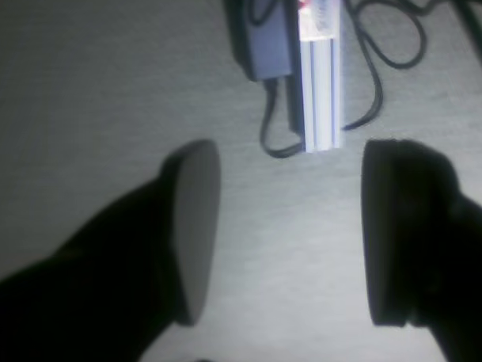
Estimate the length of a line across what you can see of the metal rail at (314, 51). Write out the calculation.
Actual size ≈ 5.8 cm
Opposite edges: (299, 51), (339, 51)
Size in the image = 339 − 299 = 40 px
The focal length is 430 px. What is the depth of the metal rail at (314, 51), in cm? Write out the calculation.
Depth = focal length × actual size / size in the image = 430 × 5.8 / 40 = 62.4 cm
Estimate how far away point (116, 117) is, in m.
0.657
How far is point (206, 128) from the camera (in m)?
0.698
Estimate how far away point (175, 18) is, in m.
0.593
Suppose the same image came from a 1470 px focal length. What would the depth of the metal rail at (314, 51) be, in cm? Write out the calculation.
Depth = focal length × actual size / size in the image = 1470 × 5.8 / 40 = 213.2 cm
